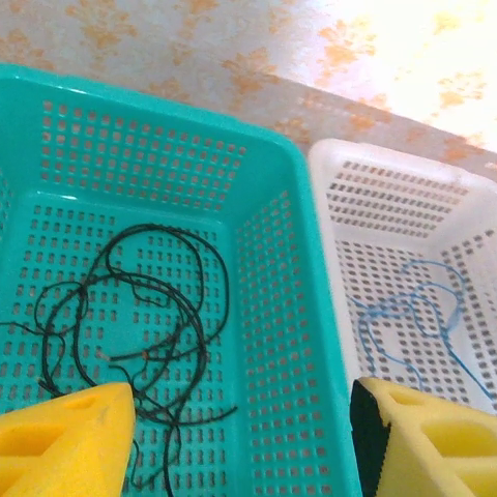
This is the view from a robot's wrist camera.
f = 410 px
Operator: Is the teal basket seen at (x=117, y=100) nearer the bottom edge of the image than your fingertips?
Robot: No.
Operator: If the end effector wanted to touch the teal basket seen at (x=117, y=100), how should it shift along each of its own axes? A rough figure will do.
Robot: The gripper should go 10cm to the left, 4cm up and 26cm forward.
